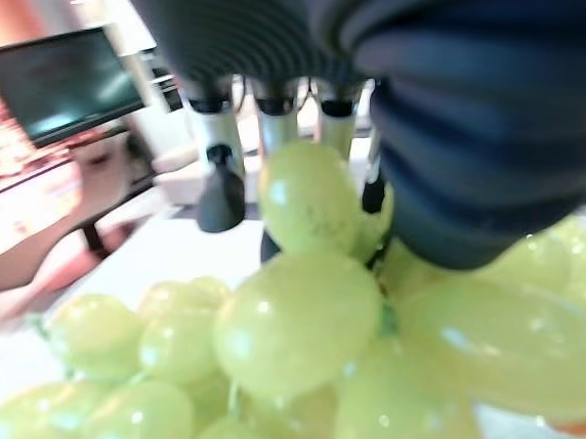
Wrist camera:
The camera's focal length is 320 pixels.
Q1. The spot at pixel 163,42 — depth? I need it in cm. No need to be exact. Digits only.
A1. 9

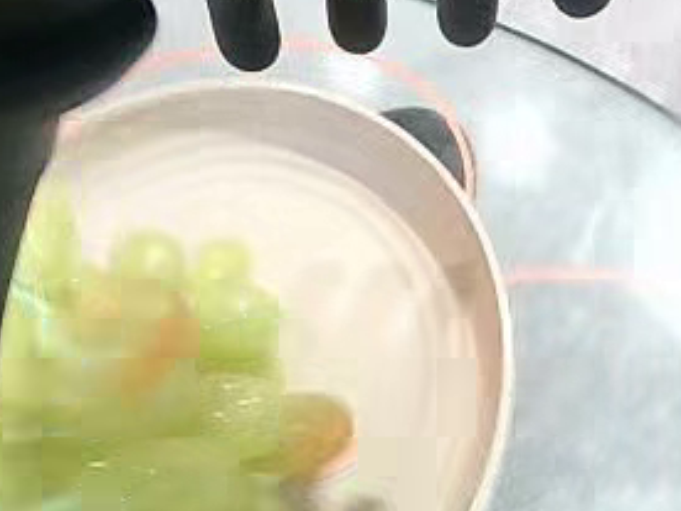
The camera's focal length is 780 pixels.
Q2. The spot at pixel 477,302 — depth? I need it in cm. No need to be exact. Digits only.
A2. 23

